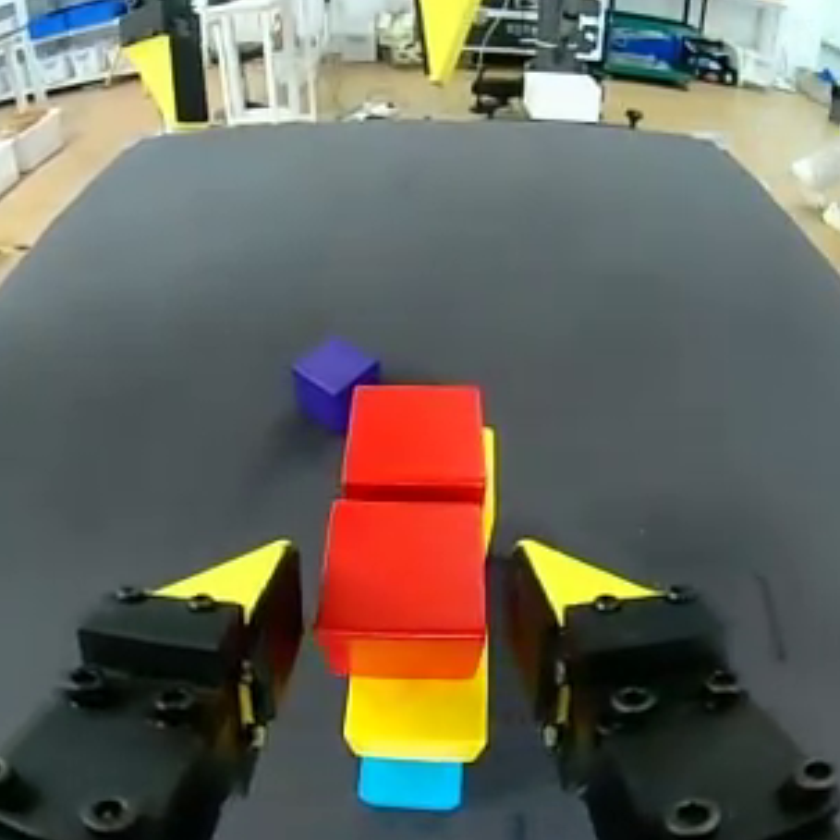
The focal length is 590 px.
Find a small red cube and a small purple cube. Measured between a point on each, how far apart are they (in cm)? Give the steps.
Small red cube: pixel (417, 433), depth ≈ 12.9 cm
Small purple cube: pixel (331, 370), depth ≈ 27.2 cm
Gap in the image plane ≈ 4.2 cm
Depth gap = 27.2 − 12.9 = 14.3 cm
Total distance = √(gap in the image plane² + depth gap²) = √(4.2² + 14.3²) = 14.9 cm
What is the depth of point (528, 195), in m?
0.471
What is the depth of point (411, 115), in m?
2.804
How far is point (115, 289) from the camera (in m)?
0.377
